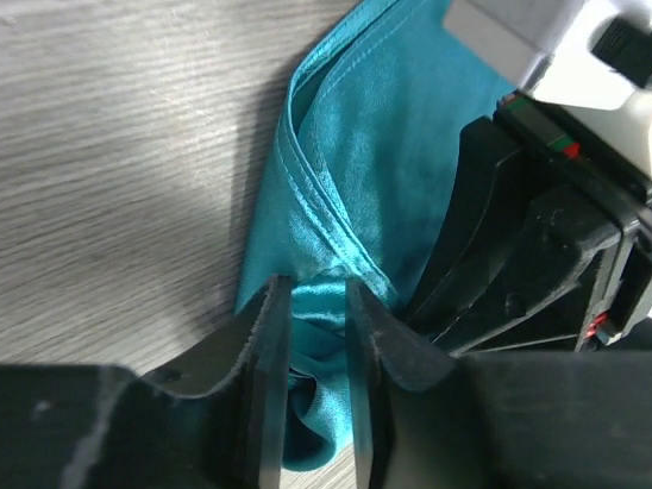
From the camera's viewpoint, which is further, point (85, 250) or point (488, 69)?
point (488, 69)

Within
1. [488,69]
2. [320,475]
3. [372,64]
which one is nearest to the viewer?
[372,64]

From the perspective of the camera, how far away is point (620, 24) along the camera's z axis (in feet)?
0.294

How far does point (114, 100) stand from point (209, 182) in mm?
35

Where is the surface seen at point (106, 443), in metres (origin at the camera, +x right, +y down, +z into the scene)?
(-0.015, 0.013, 0.031)

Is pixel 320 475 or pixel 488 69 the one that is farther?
pixel 320 475

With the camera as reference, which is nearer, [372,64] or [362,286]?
[362,286]

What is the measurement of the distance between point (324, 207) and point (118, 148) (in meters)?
0.061

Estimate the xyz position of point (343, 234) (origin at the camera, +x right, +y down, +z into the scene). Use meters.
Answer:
(0.006, -0.003, 0.153)

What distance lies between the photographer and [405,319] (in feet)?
0.678

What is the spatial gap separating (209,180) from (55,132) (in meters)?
0.043

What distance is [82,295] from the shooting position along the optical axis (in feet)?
0.410

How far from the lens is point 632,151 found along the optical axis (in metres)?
0.129

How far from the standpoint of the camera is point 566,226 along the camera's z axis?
0.431 feet

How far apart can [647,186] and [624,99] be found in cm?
2.9

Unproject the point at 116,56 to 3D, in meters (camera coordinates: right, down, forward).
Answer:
(-0.050, -0.045, 0.110)

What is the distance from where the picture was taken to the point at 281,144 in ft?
0.466

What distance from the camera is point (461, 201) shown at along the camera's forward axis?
0.177 meters

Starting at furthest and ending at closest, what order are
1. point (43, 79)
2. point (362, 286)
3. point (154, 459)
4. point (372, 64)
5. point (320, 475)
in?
1. point (320, 475)
2. point (372, 64)
3. point (362, 286)
4. point (43, 79)
5. point (154, 459)

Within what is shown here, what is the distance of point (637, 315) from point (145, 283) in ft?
0.582

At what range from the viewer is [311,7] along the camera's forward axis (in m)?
0.140

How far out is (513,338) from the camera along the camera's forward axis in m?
0.190

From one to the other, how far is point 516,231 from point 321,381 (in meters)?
0.094
